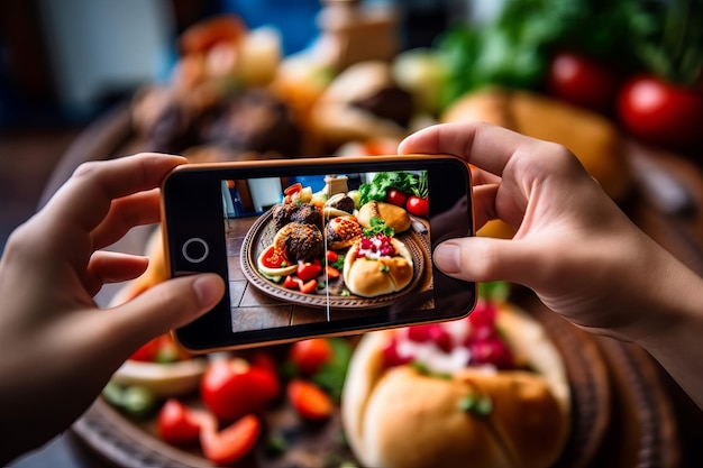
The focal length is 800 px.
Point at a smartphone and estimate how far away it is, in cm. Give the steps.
Pixel: (318, 245)
Opposite edges: (167, 254), (473, 234)
Apparent size = sqrt((473 - 167)^2 + (254 - 234)^2) = 307 px
Real size: about 12.2 cm
Distance = focal length * real size / apparent size = 800 * 12.2 / 307 = 31.8 cm
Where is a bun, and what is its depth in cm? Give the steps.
Pixel: (551, 128)
Opposite edges: (466, 94), (630, 173)
Apparent size = sqrt((630 - 466)^2 + (173 - 94)^2) = 182 px
Real size: about 15.1 cm
Distance = focal length * real size / apparent size = 800 * 15.1 / 182 = 66.4 cm
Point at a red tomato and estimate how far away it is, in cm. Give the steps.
Pixel: (237, 388)
Opposite edges: (200, 391), (279, 385)
Apparent size = sqrt((279 - 200)^2 + (391 - 385)^2) = 79 px
Real size: about 4.7 cm
Distance = focal length * real size / apparent size = 800 * 4.7 / 79 = 47.6 cm
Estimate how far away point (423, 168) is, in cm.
33.1
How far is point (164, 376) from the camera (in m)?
0.494
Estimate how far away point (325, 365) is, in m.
0.516
